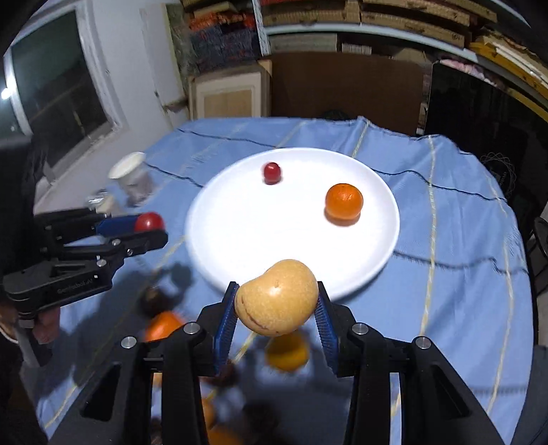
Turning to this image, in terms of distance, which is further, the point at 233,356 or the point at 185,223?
the point at 185,223

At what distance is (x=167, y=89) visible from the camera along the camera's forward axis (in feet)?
3.918

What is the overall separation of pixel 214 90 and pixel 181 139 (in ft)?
3.092

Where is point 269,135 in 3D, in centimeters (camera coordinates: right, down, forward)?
(-1.1, -19.5, 46.3)

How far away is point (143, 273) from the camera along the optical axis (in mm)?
255

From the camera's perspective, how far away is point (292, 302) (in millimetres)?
91

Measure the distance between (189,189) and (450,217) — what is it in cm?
43.1

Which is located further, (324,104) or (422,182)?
(324,104)

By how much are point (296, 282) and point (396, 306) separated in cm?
15.8

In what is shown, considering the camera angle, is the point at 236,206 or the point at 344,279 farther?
the point at 236,206

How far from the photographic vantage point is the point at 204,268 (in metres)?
0.207

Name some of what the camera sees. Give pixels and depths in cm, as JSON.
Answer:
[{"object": "yellow mango-like fruit", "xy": [277, 302], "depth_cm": 9.1}, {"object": "plate", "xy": [240, 232], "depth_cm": 27.5}]

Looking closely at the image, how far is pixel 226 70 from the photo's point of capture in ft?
3.684

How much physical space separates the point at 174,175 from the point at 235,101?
3.368 feet

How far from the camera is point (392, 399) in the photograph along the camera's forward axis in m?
0.113

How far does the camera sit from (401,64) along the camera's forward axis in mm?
712

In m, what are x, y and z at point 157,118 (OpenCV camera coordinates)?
(-0.806, -0.730, 1.232)

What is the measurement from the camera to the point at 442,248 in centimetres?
21.7
